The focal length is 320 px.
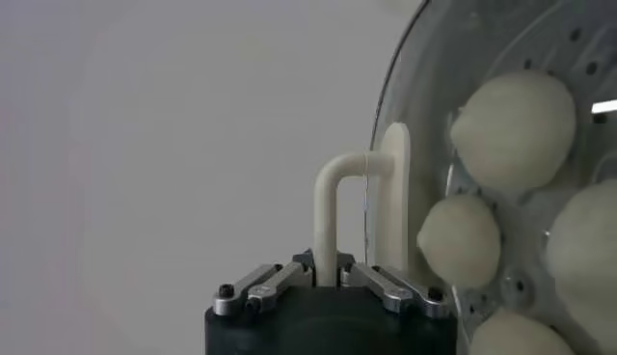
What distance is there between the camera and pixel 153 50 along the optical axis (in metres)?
0.497

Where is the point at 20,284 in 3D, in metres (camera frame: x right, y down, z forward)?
(-0.448, 0.162, 0.487)

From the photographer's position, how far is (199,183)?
1.661ft

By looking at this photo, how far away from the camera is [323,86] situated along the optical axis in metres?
0.516

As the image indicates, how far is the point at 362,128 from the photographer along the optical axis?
520mm

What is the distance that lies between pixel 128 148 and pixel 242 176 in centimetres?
18.3

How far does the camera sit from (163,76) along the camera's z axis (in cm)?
49.9

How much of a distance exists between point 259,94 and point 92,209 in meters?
0.321

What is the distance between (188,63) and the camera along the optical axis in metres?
0.500

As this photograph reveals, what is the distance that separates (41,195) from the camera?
1.598 feet

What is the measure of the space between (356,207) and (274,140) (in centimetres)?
17.4

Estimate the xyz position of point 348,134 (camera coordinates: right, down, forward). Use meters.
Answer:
(0.063, -0.073, 0.520)

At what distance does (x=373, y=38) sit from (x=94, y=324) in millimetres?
640

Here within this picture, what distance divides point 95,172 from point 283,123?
0.305 meters

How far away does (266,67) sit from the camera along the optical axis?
51.0 cm

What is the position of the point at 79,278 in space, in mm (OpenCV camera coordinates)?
(-363, 156, 494)

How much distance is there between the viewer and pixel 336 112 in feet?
1.701

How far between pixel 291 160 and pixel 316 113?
8.7 cm
